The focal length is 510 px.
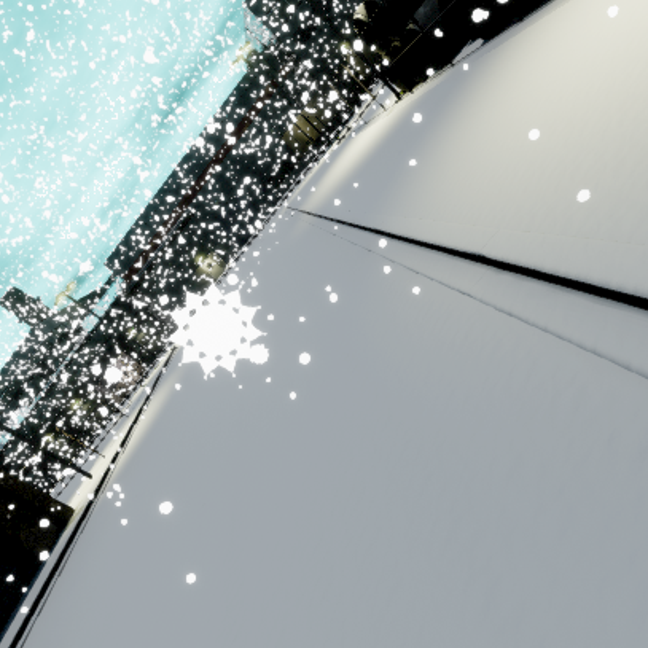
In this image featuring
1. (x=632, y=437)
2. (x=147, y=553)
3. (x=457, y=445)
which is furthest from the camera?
(x=147, y=553)

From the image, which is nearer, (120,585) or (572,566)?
(572,566)

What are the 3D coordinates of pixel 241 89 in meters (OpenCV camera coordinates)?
(-8.90, -25.19, 58.72)

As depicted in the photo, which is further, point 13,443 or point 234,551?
point 13,443

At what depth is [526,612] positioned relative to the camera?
264 cm

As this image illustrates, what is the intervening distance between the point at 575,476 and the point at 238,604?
4.08 metres

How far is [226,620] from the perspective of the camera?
5352 millimetres

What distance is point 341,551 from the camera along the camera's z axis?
445cm

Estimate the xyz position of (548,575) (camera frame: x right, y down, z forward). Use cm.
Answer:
(126, 141, 268)

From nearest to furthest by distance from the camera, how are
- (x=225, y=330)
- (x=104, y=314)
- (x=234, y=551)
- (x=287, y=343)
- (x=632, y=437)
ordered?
(x=225, y=330), (x=632, y=437), (x=234, y=551), (x=287, y=343), (x=104, y=314)

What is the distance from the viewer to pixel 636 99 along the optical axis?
199 inches

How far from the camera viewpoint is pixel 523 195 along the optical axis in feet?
18.9

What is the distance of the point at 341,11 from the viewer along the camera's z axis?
58.3m

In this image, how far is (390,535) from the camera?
4.03 m

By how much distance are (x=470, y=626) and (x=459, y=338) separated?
9.82ft

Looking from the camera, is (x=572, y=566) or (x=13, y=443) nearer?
(x=572, y=566)

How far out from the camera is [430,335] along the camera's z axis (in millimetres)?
5915

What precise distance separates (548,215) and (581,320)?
4.99ft

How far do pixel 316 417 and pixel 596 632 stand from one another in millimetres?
5103

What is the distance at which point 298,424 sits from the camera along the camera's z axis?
761 centimetres

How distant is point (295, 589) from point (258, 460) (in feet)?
11.3

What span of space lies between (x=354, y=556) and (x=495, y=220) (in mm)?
3959

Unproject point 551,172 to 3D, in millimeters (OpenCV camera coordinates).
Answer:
(2433, -1583, 5512)
